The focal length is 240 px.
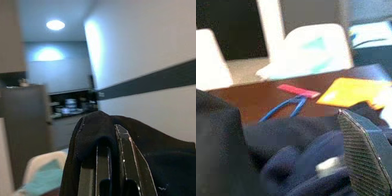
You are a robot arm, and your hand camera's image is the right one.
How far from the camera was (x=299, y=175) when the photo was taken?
0.895ft

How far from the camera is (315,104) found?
58.7 cm

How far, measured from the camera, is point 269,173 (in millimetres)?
281

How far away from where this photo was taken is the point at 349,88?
62.0cm

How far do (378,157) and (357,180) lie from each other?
19 mm

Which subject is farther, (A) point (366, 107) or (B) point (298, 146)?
(A) point (366, 107)

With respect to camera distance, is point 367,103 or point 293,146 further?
point 367,103

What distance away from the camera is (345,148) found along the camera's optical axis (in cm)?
10.6

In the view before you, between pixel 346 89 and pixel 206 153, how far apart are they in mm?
559

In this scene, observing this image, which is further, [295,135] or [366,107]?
[366,107]

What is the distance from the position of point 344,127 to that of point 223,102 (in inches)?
2.35

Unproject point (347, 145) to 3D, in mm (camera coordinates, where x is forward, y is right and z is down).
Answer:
(103, 21, 19)

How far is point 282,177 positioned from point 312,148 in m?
0.050

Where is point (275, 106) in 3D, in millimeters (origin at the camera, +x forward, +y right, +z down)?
(609, -48, 19)

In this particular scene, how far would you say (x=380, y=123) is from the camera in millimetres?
452

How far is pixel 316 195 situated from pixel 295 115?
1.062 feet

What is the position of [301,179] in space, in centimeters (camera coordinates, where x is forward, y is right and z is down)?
(26.8, 0.7, 8.6)

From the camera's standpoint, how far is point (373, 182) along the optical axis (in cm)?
8.0

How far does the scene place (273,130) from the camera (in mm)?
357

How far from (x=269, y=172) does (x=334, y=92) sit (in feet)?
1.222

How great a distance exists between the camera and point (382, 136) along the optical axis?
0.088 meters
